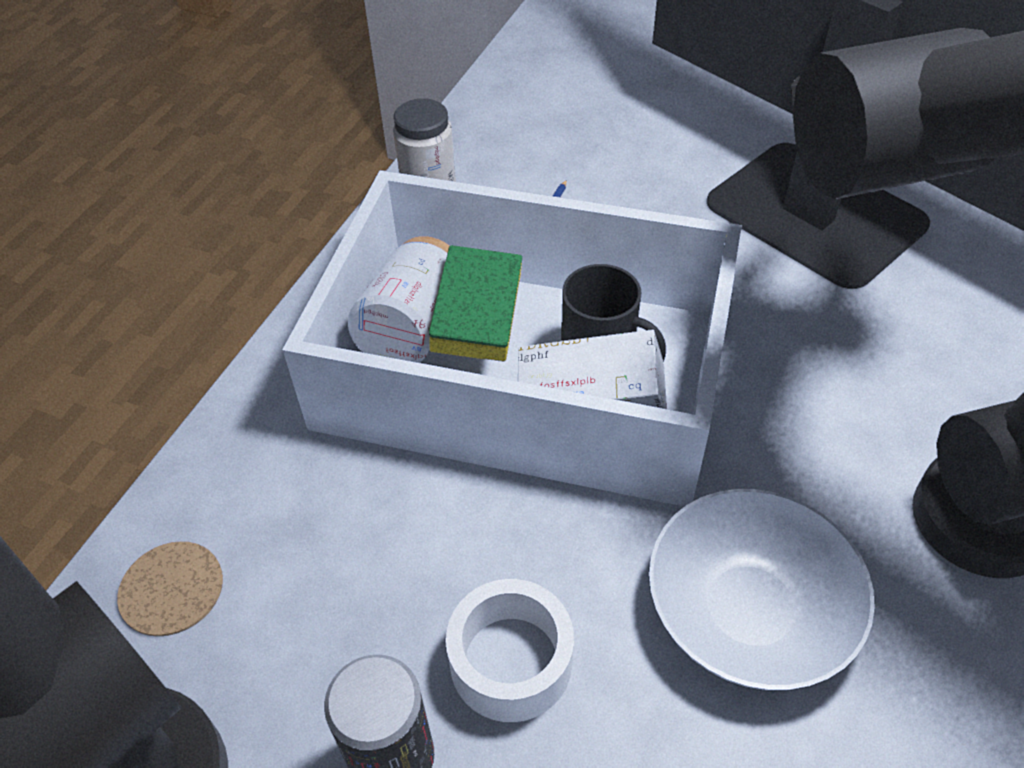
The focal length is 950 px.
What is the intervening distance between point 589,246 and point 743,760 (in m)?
0.518

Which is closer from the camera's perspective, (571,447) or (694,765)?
(694,765)

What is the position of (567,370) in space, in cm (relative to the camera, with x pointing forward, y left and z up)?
(86.8, -5.1, 1.2)

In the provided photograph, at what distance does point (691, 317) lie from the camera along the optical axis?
3.370ft

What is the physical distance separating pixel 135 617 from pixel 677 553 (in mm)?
469

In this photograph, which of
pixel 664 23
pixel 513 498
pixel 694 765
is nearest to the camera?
pixel 694 765

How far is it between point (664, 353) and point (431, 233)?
30.0 centimetres

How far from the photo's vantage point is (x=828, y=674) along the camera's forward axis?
2.394 ft

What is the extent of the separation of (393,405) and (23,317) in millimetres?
1670

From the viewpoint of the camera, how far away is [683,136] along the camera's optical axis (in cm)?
123.4

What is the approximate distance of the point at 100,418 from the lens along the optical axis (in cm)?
200.0

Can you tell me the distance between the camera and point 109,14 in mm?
3034

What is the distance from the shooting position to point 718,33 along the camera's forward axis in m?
1.085

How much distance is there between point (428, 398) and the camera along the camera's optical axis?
85.3 cm

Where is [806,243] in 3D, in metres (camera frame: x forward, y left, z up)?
(1.087, -0.335, 0.160)

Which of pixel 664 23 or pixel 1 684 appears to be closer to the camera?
pixel 1 684

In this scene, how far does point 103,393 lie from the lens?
204.3 cm
